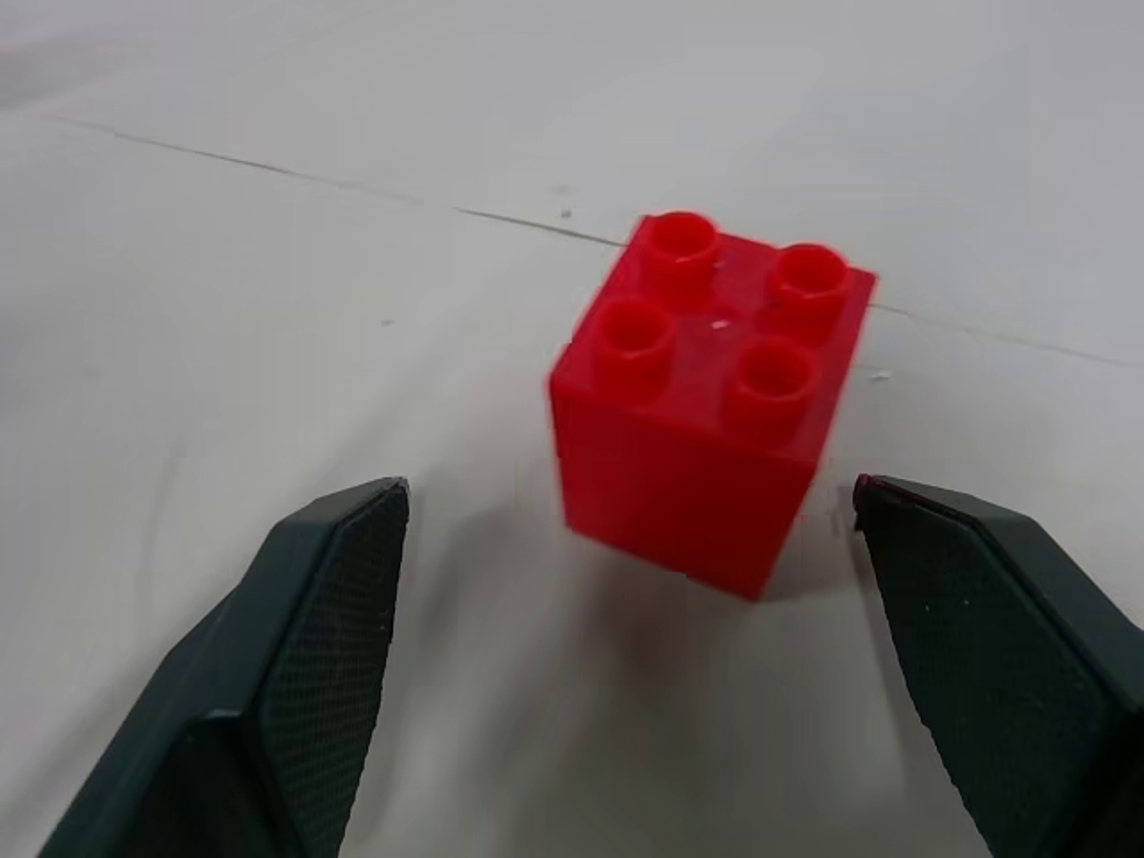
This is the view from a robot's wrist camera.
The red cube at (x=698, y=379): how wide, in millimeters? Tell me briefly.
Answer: Close to 30 mm.
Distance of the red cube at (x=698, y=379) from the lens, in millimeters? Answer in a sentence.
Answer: The camera is 79 mm from the red cube at (x=698, y=379).
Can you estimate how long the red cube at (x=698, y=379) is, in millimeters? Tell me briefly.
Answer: Best guess, 45 mm.
